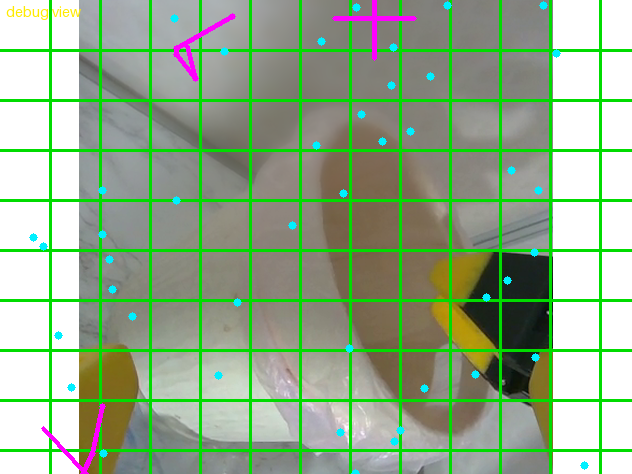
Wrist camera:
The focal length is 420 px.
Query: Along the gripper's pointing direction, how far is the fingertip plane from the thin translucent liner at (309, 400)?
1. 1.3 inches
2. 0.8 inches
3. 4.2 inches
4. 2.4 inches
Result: 3
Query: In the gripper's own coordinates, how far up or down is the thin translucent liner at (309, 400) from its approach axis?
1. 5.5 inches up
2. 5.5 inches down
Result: 2
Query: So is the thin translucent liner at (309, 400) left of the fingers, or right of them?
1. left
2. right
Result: 1
